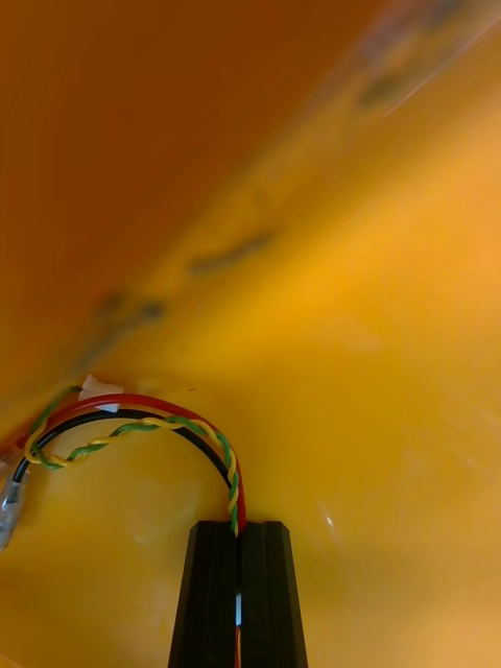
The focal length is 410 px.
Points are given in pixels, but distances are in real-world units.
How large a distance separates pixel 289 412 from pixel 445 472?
0.130ft

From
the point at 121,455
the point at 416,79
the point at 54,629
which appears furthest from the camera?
the point at 54,629

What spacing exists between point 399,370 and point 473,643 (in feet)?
0.293

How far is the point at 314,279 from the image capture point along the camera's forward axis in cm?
8.1

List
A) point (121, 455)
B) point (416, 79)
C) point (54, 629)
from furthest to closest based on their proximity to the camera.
1. point (54, 629)
2. point (121, 455)
3. point (416, 79)

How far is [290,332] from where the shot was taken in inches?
3.34

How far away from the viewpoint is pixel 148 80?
74mm

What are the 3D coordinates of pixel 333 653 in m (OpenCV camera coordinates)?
(0.026, 0.092, 0.117)

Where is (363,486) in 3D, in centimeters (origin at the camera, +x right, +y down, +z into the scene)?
(2.9, 3.6, 9.7)

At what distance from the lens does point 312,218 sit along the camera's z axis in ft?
0.255

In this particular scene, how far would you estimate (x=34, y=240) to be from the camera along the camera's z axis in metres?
0.083

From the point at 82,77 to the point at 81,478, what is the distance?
86 mm

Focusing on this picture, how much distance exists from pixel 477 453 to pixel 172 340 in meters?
0.073

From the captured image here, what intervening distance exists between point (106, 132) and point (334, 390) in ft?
0.225

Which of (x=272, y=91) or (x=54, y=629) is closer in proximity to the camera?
(x=272, y=91)

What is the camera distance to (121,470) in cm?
9.8

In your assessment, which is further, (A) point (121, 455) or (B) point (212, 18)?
(A) point (121, 455)

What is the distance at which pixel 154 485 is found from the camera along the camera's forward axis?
10.0cm

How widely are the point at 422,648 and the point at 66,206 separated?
14.7cm

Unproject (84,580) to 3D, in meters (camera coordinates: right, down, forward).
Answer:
(-0.043, 0.068, 0.112)

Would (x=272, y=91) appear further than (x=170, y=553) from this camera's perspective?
No

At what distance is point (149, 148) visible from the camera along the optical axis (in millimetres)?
77

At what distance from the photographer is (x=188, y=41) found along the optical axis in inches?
2.84
